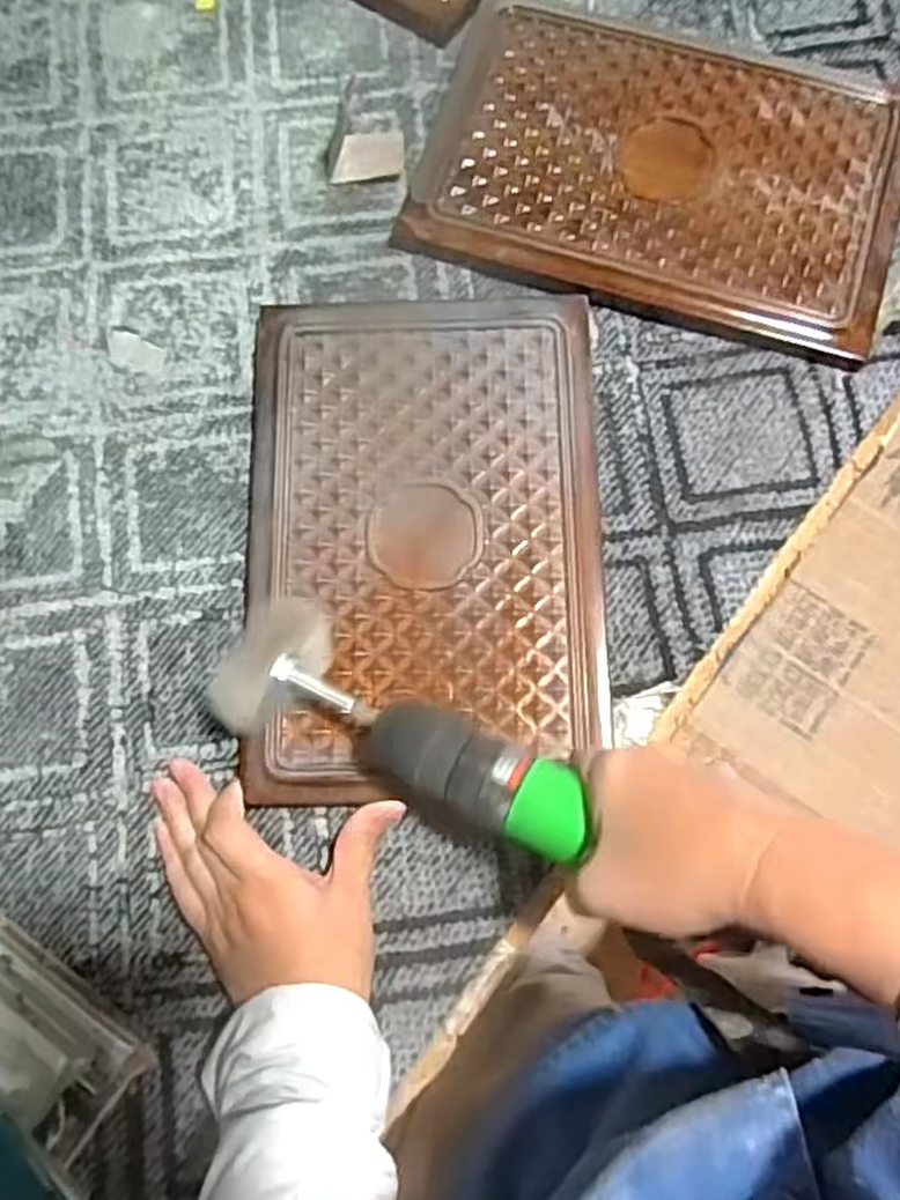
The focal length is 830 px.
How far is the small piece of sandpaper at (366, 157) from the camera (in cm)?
56.3
